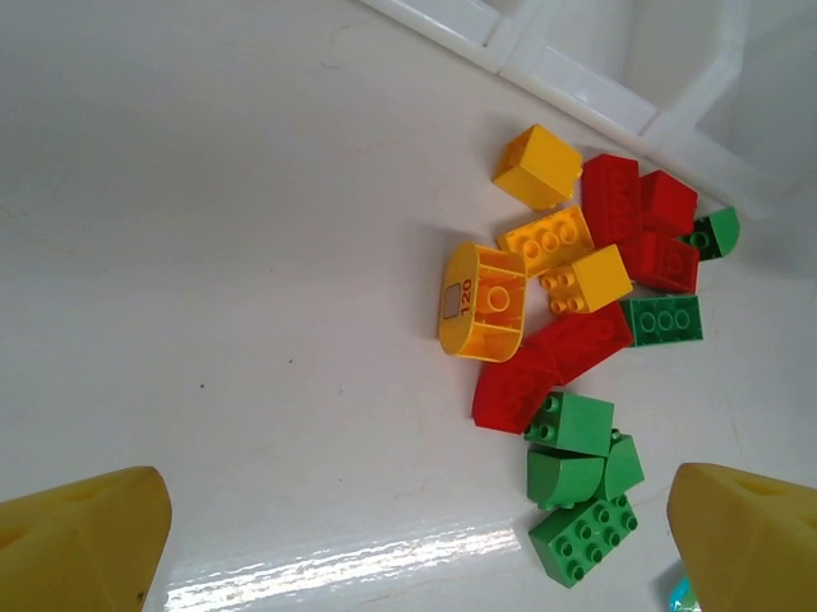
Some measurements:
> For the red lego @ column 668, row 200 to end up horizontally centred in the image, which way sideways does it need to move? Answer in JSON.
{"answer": "left"}
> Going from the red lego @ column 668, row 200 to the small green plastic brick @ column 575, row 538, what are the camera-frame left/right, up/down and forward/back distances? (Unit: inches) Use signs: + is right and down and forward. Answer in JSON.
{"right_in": -3.0, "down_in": 8.1, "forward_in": -1.7}
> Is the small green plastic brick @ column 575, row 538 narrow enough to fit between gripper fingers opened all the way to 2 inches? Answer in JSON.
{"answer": true}
